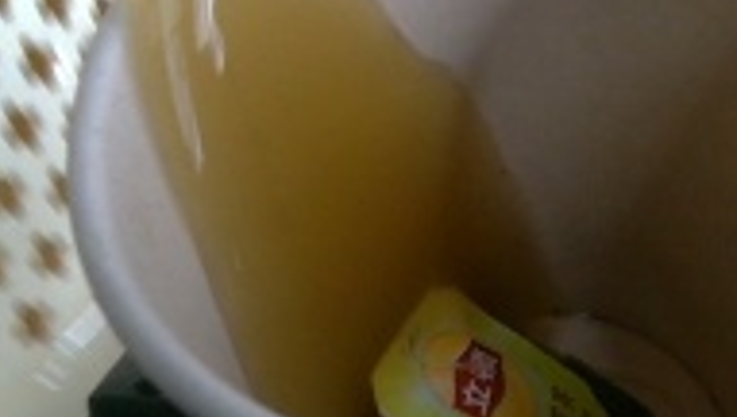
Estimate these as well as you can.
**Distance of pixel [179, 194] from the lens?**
7.9cm.

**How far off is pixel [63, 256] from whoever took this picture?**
27.6cm.

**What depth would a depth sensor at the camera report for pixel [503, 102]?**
11.6cm.

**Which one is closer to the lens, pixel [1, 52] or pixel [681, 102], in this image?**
Pixel [681, 102].

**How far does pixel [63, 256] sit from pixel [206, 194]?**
20.9cm.

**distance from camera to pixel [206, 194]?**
8.3cm.

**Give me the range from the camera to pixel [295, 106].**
9.3cm.

